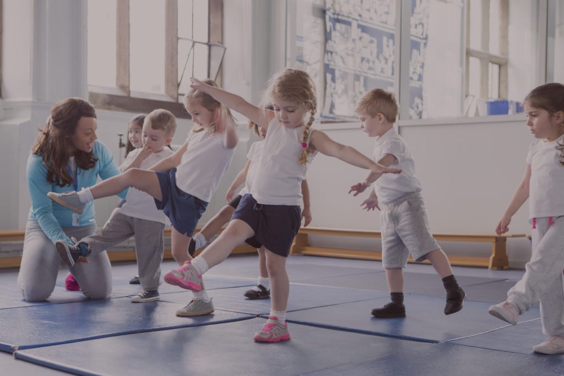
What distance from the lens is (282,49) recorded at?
311 inches

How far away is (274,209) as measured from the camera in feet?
9.29

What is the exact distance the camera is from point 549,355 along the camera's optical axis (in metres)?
2.50

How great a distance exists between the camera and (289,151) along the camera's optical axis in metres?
2.85

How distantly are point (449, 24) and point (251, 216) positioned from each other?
6.05 metres

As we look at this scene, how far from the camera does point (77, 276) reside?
12.6 ft

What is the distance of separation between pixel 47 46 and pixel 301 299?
342cm

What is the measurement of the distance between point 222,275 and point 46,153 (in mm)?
1807

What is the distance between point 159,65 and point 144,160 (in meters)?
3.65

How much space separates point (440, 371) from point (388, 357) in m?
0.24

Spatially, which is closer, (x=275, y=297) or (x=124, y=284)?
(x=275, y=297)

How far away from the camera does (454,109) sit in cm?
752

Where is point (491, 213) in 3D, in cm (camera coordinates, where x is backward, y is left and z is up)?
(-618, -190, -24)

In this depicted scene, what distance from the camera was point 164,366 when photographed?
7.48ft

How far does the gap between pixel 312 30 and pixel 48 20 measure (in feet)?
10.1

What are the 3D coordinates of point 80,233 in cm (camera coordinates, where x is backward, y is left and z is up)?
(-400, 118, -27)

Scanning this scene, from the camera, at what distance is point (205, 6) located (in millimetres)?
7938

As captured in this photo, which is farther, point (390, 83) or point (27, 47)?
point (390, 83)

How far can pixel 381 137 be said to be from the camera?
3426mm

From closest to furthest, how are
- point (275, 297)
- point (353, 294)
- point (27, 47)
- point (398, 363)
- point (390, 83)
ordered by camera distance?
point (398, 363)
point (275, 297)
point (353, 294)
point (27, 47)
point (390, 83)

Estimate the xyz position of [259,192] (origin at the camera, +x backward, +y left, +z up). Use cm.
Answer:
(-285, 9, -2)

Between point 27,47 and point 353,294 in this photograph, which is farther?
point 27,47

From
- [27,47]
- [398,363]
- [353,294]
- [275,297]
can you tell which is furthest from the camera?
[27,47]
